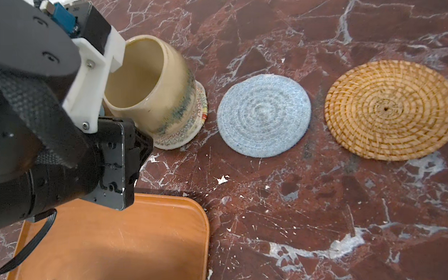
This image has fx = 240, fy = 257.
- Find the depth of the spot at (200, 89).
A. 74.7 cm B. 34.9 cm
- B
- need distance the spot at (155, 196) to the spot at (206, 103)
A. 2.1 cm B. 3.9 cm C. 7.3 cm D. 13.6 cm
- D
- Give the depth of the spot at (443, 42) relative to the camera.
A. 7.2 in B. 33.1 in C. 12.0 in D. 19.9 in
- C
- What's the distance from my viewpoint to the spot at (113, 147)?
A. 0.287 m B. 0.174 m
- B
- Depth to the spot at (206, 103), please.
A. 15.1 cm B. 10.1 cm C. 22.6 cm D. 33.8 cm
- D
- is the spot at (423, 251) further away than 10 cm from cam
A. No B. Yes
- B
